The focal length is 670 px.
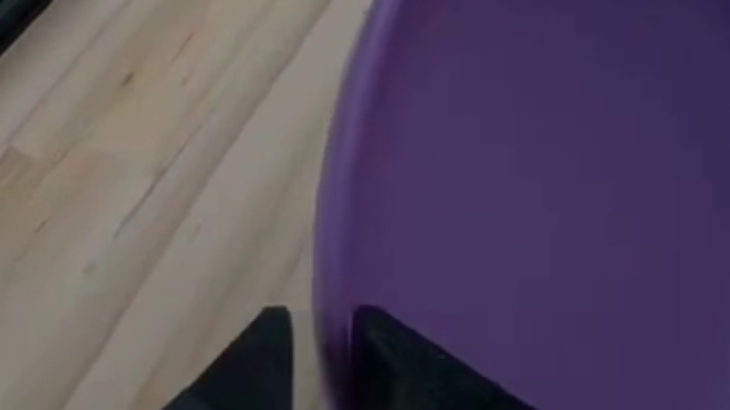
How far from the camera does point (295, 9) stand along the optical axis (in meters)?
0.376

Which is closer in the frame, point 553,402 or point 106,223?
point 553,402

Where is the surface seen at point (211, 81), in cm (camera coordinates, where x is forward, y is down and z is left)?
(34.0, -6.4, 8.0)

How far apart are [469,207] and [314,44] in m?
0.243

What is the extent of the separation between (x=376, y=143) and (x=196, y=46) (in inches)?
9.90

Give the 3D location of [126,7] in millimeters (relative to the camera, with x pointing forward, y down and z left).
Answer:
(352, -108, 129)

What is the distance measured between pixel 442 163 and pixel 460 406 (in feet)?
0.242

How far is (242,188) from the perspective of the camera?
0.314m

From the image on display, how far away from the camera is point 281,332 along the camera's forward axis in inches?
3.64

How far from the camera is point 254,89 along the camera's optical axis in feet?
1.126

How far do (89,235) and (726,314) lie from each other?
9.42 inches

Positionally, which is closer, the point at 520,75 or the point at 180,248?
the point at 520,75

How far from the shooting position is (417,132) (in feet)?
0.446

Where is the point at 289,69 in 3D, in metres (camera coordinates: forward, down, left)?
(0.355, -0.072, 0.041)

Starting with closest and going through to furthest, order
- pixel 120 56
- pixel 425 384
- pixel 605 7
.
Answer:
pixel 425 384 < pixel 605 7 < pixel 120 56

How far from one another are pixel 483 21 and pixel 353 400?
8.6cm

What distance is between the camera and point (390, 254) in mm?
130

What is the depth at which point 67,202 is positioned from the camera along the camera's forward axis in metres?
0.290

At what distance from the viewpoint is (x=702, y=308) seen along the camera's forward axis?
19.5 cm

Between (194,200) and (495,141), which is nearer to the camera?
(495,141)

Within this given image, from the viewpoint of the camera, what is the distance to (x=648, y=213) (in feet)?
0.596

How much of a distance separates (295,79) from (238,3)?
2.37 inches

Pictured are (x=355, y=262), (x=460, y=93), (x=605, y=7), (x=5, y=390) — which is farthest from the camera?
(x=5, y=390)
